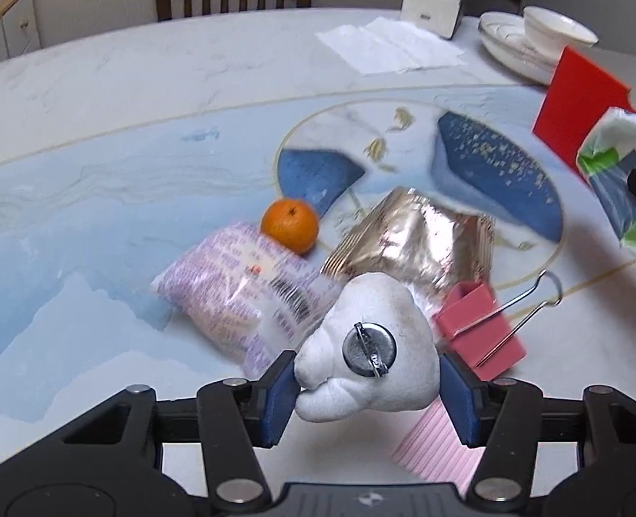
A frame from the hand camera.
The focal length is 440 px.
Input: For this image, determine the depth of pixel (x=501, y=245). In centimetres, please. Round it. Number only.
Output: 31
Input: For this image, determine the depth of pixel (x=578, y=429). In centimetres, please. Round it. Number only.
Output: 8
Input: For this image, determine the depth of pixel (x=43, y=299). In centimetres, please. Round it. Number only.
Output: 25
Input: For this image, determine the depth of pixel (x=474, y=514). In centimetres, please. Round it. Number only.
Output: 5
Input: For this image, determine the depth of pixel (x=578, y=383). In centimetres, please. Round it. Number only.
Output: 23
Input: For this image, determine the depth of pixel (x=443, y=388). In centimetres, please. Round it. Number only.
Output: 13
